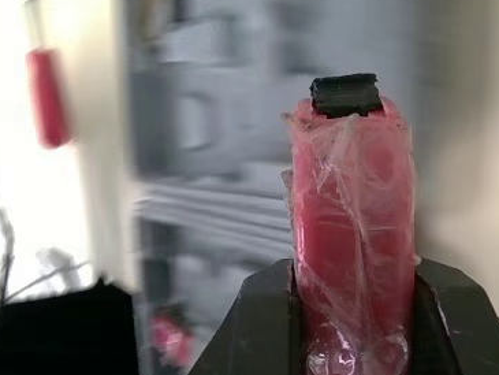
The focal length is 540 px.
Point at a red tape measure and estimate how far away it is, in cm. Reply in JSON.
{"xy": [350, 260], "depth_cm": 7.7}
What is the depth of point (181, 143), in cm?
29.0
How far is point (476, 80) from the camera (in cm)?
15.2
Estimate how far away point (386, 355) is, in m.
0.080
